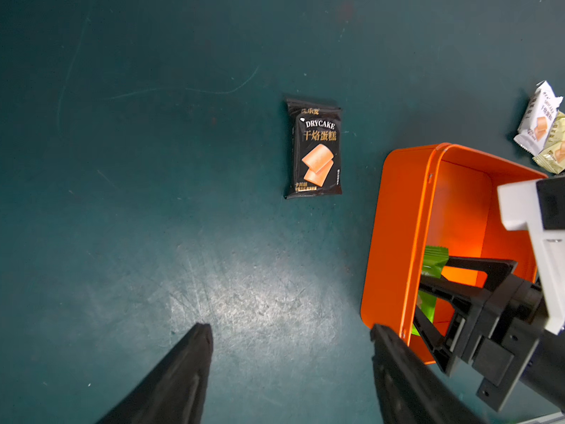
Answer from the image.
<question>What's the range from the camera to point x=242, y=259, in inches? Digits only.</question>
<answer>7.8</answer>
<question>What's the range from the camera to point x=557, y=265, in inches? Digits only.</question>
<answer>5.5</answer>
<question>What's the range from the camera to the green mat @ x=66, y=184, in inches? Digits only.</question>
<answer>6.2</answer>
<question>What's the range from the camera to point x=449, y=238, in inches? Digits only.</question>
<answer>10.8</answer>
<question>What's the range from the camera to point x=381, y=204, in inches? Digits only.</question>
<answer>9.1</answer>
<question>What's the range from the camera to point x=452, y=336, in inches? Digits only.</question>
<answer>7.1</answer>
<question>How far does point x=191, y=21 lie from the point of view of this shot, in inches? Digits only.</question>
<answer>6.6</answer>
